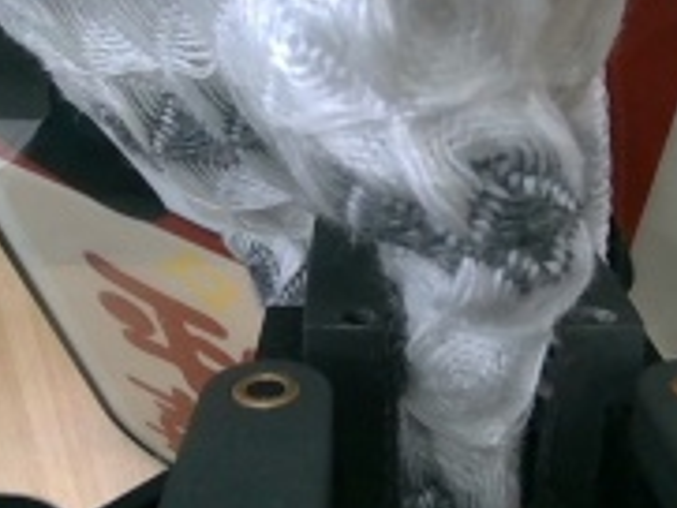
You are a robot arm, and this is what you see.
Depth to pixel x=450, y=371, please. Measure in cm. 7.8
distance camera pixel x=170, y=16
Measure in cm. 8.0
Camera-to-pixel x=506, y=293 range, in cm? 7.4
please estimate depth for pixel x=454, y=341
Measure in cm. 7.8
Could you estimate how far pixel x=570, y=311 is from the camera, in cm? 7.8
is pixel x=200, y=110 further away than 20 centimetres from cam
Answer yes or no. no
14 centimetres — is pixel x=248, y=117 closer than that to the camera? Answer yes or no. yes
